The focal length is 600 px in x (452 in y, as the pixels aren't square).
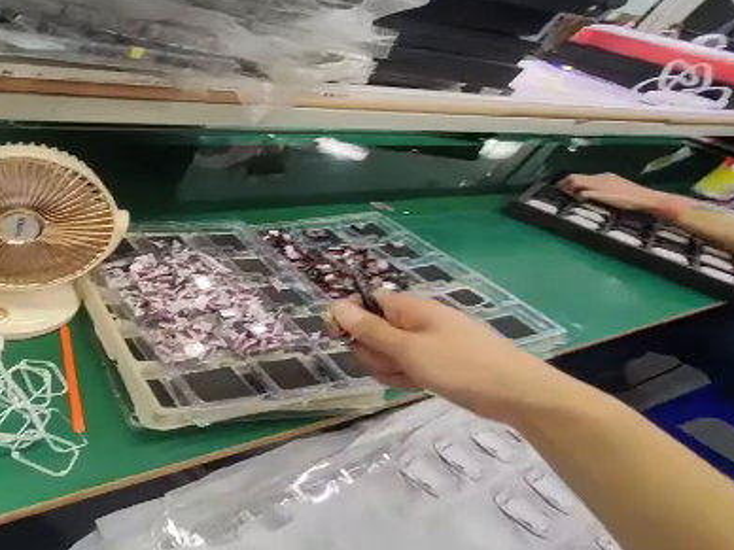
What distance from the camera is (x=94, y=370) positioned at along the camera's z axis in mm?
471

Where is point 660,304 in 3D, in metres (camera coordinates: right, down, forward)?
(0.381, 0.054, 1.149)

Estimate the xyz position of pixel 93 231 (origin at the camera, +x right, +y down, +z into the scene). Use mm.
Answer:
(-196, -44, 431)

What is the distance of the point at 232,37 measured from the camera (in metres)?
0.468

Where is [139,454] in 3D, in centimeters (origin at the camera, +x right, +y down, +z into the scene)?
(-15.6, 17.8, 42.6)

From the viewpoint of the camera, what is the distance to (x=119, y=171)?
1.155 metres

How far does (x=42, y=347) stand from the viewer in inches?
18.19

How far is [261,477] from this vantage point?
494 mm

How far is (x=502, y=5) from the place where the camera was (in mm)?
773

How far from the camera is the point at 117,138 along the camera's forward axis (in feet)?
3.691

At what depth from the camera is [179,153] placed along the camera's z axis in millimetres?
1241

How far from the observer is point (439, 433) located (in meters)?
0.633
